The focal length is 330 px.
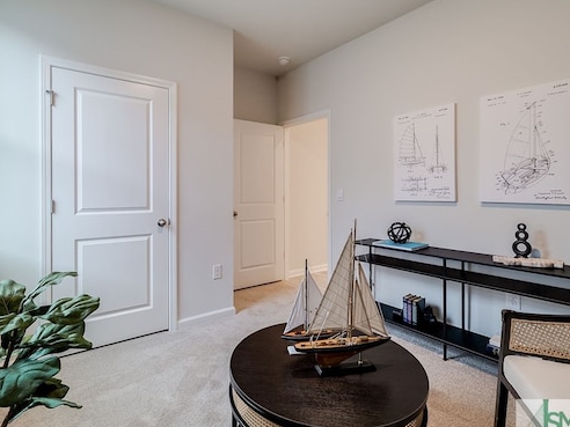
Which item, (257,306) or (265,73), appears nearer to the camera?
(257,306)

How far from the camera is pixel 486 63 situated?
2.42 m

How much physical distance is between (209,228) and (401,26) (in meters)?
2.47

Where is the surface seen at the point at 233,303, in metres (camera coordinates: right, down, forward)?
(-0.52, 0.89, 3.26)

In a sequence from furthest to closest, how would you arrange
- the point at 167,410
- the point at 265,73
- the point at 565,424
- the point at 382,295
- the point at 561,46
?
the point at 265,73, the point at 382,295, the point at 561,46, the point at 167,410, the point at 565,424

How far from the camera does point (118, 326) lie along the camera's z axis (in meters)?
2.47

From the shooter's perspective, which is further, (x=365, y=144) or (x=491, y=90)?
(x=365, y=144)

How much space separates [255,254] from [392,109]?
2.25 m

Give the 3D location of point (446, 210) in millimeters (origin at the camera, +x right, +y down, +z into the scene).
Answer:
(1273, -32, 2696)

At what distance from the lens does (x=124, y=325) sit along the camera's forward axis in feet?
8.19

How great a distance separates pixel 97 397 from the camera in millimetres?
1812

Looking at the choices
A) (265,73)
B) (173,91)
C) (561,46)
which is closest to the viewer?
(561,46)

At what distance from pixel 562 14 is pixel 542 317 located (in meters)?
1.85

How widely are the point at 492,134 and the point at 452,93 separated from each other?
468mm

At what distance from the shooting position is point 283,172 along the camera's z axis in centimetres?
430

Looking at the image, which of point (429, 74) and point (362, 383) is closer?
point (362, 383)

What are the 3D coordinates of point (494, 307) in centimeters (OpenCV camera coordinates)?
(148, 66, 246)

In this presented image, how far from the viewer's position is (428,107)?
2.75m

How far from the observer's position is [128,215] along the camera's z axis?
248 cm

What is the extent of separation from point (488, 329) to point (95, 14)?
365 centimetres

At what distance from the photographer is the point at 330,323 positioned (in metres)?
1.36

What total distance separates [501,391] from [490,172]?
4.77 ft

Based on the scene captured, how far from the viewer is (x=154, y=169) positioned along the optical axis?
2.59m
